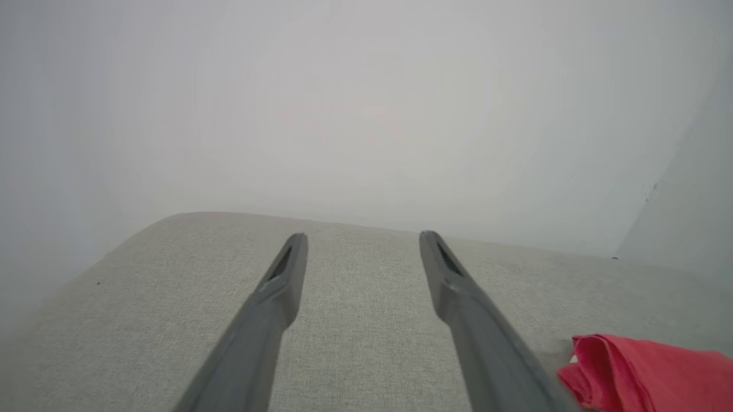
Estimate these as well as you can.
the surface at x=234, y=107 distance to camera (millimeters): 546
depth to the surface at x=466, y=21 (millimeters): 495
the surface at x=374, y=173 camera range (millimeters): 611
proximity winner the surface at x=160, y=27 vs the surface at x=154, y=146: surface at x=160, y=27
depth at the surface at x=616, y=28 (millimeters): 504
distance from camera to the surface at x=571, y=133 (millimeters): 591
